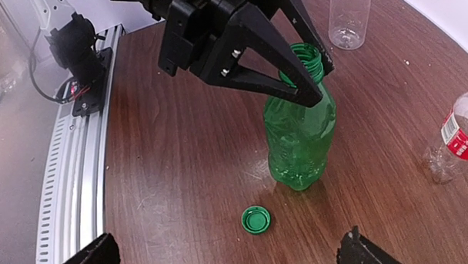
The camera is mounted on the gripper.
(1) To bring the green cap at <256, 218> into line with the stationary gripper, toward which side of the picture should it be moved?
Solution: left
(2) Is the green bottle at <299, 131> within 23 centimetres of the gripper's fingertips in a straight line? (yes/no)
Solution: yes
(3) The green cap at <256, 218> stays where it is. Does the green bottle at <299, 131> need to move up or down in the image to get there?
Solution: down
